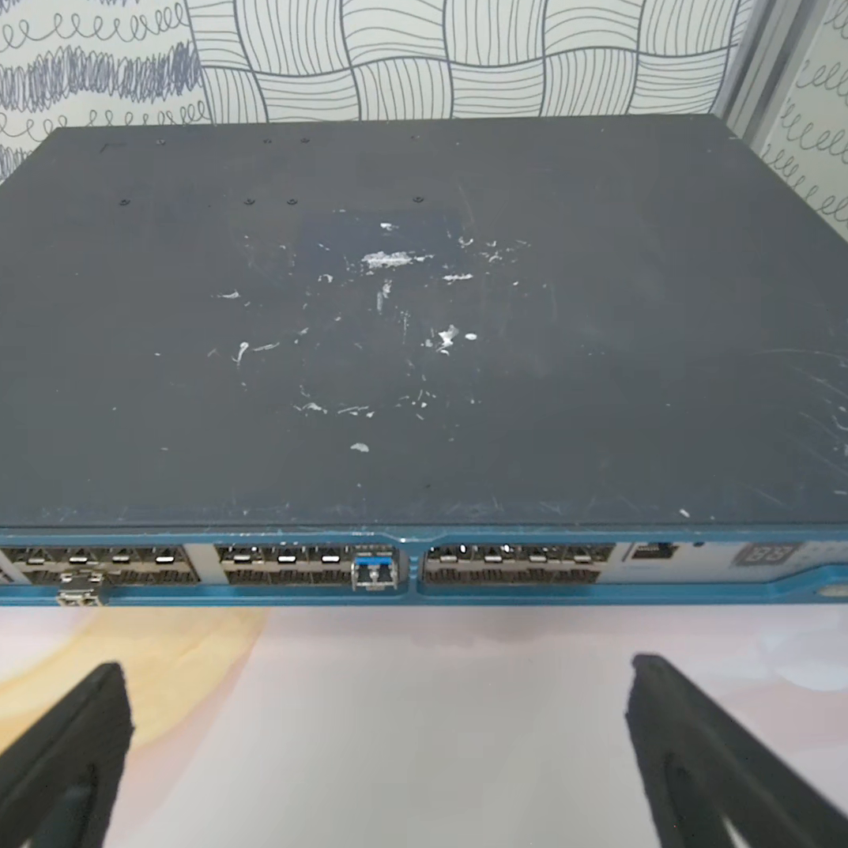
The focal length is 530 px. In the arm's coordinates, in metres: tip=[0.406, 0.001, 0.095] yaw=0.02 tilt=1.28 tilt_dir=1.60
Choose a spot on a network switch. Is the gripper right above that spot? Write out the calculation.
Network switch: pixel (361, 333)
Going straight down, the gripper lands at: (381, 804)
Gap right in the image ≈ -0.008 m
Gap up in the image ≈ 0.138 m
Image right, in the arm's axes = (cos(yaw), sin(yaw)) = (cos(0.02), sin(0.02)) = (1.000, 0.020)
Image up, in the arm's axes = (-sin(yaw), cos(yaw)) = (-0.020, 1.000)
Move = gap right · image right + gap up · image up = -0.008 · (1.000, 0.020) + 0.138 · (-0.020, 1.000) = (-0.011, 0.138) m
New position = tip + move = (0.406, 0.001) + (-0.011, 0.138) = (0.395, 0.139) m
Distance to move = √((-0.011)² + 0.138²) = 0.138 m
Lined up (within 0.02 m)? 0.138 ≥ 0.02, so no
